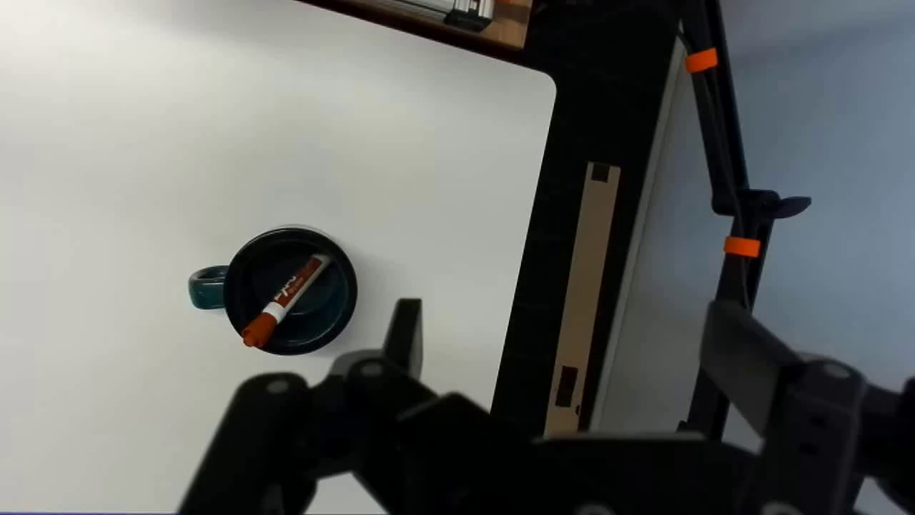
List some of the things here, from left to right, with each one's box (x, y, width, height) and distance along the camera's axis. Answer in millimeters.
dark teal mug: [189, 227, 168, 128], 421 mm
orange dry-erase marker: [242, 254, 88, 94], 406 mm
brown cardboard strip: [545, 162, 75, 274], 1437 mm

